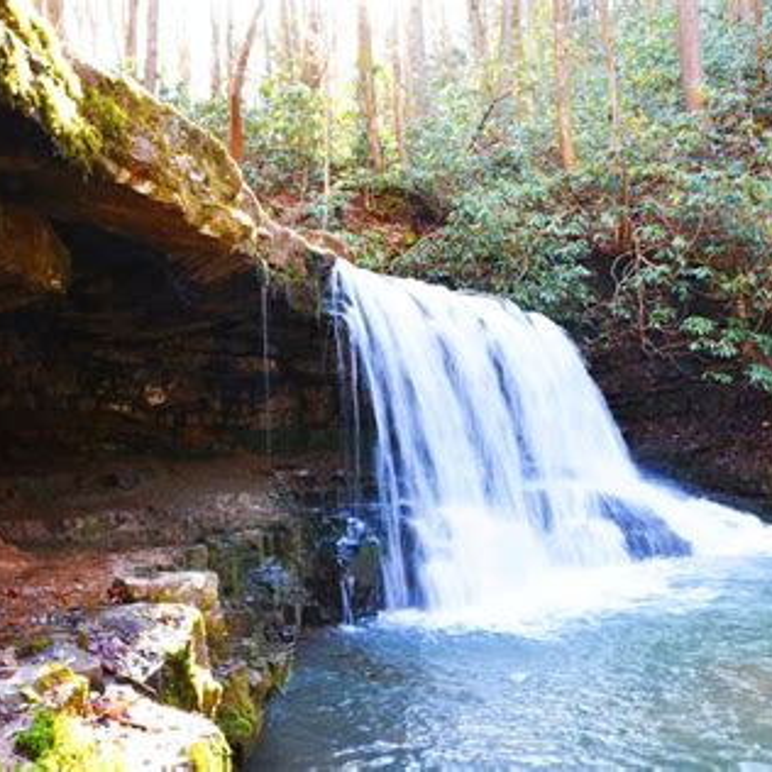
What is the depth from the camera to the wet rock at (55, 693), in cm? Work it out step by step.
Edges: (30, 686), (89, 707)
Actual span parallel to the image plane ≈ 22.5 cm
Apparent span = √((89 − 30)² + (707 − 686)²) = 63 px
Focal length ≈ 880 px
Distance = focal length × actual span ÷ apparent span = 880 × 22.5 ÷ 63 = 314.3 cm
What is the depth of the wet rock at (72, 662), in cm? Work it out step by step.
Edges: (38, 653), (103, 679)
Actual span parallel to the image plane ≈ 27.8 cm
Apparent span = √((103 − 38)² + (679 − 653)²) = 70 px
Distance = focal length × actual span ÷ apparent span = 880 × 27.8 ÷ 70 = 349.5 cm
